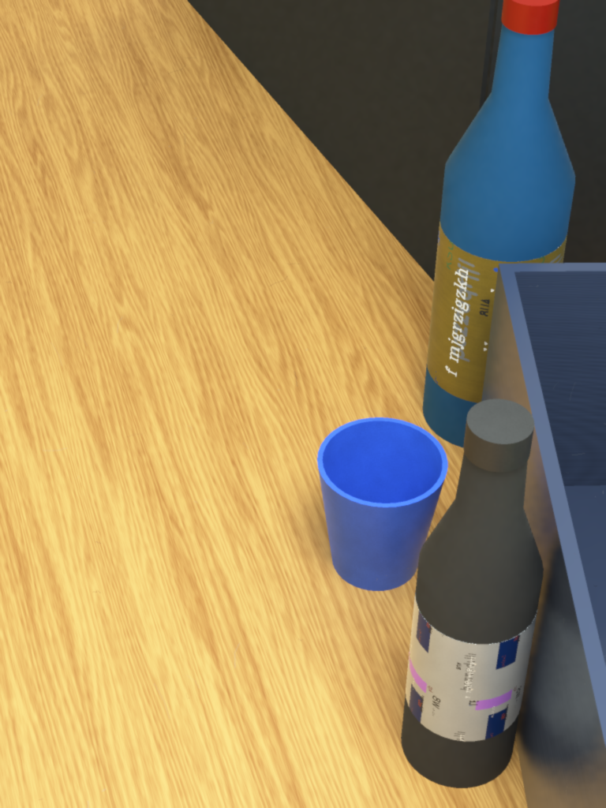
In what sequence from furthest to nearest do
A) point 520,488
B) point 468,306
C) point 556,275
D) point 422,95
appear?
point 422,95
point 468,306
point 556,275
point 520,488

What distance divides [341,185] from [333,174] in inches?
0.64

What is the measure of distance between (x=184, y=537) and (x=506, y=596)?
0.915ft

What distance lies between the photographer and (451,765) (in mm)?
851

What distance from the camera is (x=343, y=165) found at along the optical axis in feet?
4.20

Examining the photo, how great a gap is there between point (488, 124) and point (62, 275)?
38.4 cm

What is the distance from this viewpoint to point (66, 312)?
1.16m

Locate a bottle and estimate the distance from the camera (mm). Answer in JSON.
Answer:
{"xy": [475, 610], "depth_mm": 771}

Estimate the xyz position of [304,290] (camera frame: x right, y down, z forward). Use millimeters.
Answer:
(1, -81, 1179)

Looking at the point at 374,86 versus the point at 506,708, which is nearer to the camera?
the point at 506,708

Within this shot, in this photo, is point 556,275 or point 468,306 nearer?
point 556,275

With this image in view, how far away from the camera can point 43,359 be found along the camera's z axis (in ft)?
3.66

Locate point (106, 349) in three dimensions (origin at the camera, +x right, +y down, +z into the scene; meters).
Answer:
(-0.134, -0.037, 1.125)

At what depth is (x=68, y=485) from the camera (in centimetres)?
102.5

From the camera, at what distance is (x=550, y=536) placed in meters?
0.79

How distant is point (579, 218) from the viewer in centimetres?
116.0

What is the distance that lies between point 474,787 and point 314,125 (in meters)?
0.62

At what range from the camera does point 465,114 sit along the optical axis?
107.8 centimetres
